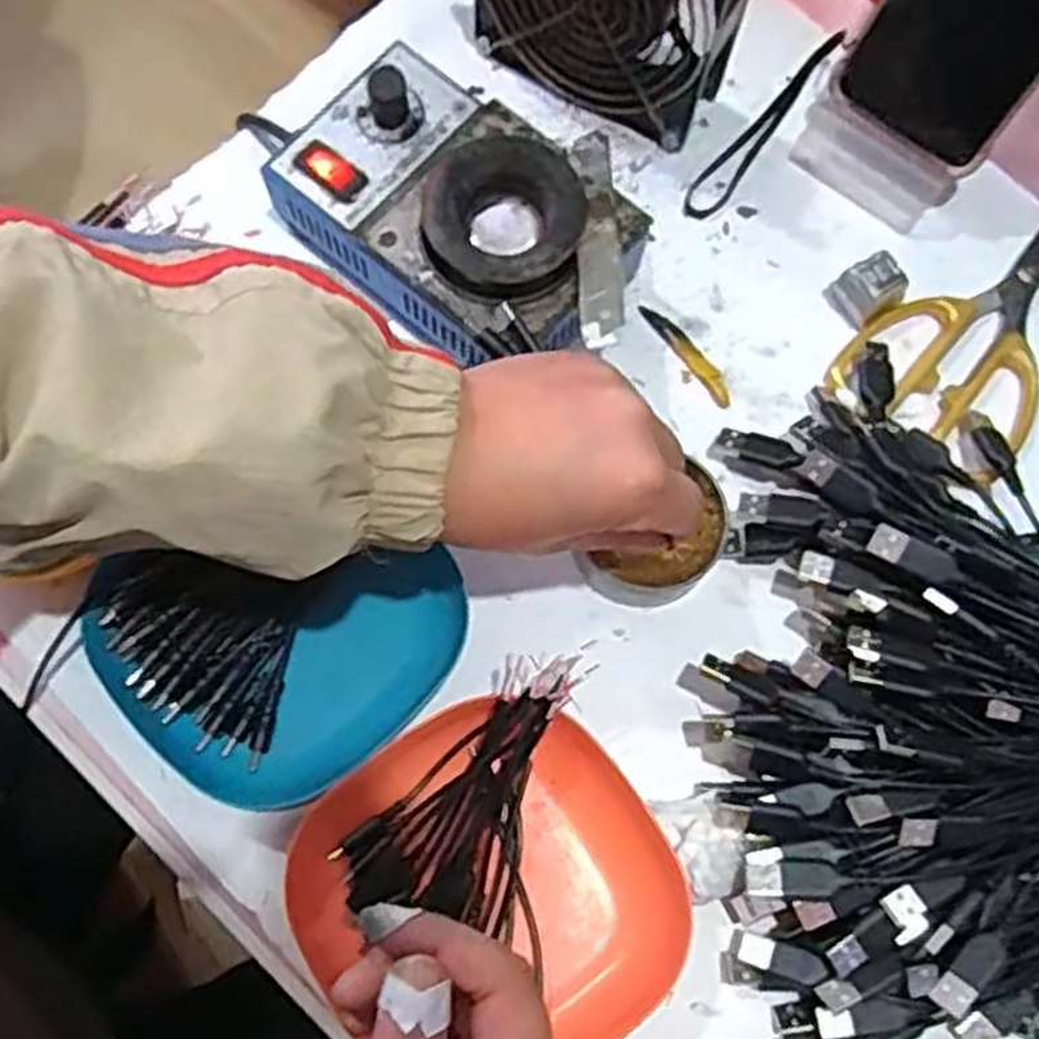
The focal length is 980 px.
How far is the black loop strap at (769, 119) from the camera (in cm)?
47.8
